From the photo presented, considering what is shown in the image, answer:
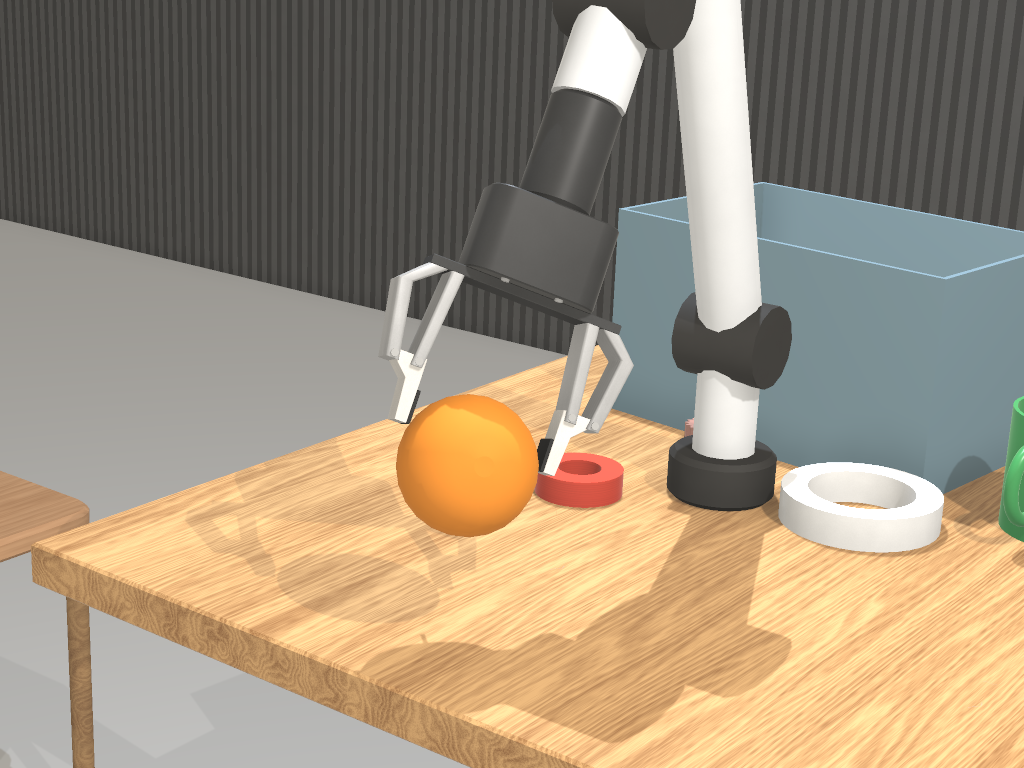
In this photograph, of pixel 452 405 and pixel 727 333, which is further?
pixel 727 333

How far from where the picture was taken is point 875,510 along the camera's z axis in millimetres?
1202

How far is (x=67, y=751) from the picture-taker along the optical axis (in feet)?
8.334

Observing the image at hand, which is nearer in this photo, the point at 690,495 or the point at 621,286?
the point at 690,495

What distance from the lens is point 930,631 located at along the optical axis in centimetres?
107.4

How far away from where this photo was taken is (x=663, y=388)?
1.431 metres

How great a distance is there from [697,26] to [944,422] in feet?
1.198

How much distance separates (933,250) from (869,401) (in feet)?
0.724

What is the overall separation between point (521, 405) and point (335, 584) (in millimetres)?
399

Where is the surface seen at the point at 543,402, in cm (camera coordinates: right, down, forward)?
(2.7, 1.6, 148.3)

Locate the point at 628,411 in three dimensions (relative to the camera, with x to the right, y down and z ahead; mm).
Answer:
(97, 23, 1462)

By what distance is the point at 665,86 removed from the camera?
4.246 m

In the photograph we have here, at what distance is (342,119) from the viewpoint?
489.3cm

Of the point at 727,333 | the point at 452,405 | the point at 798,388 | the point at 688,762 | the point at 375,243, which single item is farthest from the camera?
the point at 375,243

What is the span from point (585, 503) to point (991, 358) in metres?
0.330

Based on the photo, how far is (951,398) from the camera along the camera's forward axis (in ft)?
4.202

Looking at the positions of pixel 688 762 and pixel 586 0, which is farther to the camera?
pixel 586 0

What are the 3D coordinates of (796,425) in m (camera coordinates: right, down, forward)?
(0.219, 0.032, 1.346)

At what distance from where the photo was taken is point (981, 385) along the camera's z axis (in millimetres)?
1311

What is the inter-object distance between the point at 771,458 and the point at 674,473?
71 mm

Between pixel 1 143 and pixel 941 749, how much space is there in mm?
5343

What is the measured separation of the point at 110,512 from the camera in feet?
11.247

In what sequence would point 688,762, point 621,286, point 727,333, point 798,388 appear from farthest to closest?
point 621,286 > point 798,388 > point 727,333 > point 688,762
